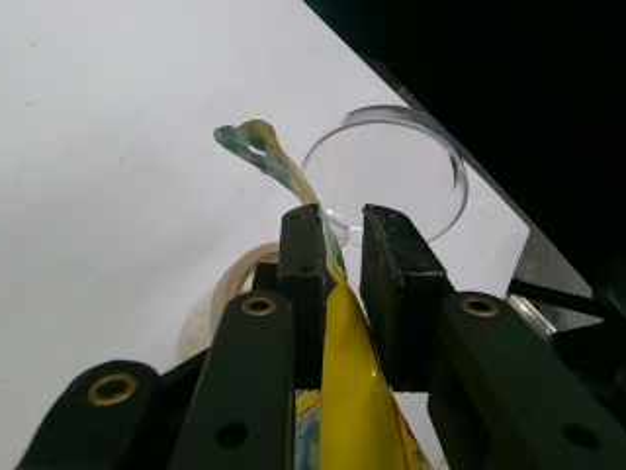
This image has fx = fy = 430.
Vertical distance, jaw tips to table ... 198 millimetres
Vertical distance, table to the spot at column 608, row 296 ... 69 millimetres
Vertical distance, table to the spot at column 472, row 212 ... 0 millimetres
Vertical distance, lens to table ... 286 millimetres
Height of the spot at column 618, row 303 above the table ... 70 millimetres
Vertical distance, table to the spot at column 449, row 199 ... 158 millimetres
